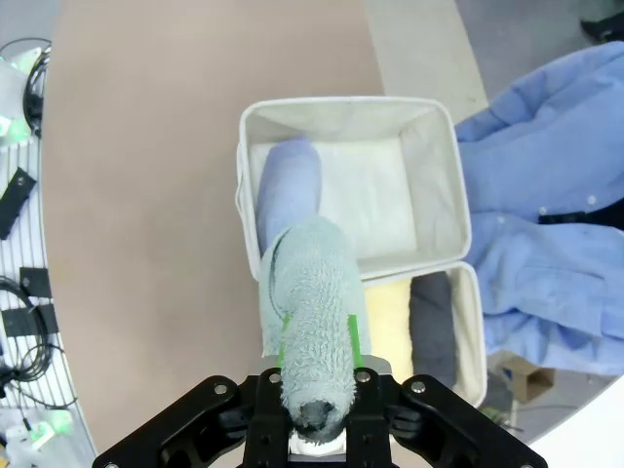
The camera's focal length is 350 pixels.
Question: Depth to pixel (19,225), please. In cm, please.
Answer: 56.1

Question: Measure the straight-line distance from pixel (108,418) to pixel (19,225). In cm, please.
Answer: 44.1

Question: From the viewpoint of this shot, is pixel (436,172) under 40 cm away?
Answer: no

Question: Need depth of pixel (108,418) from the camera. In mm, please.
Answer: 462

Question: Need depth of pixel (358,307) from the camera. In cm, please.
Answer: 14.7

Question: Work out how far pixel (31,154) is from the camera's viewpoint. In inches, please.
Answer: 22.2

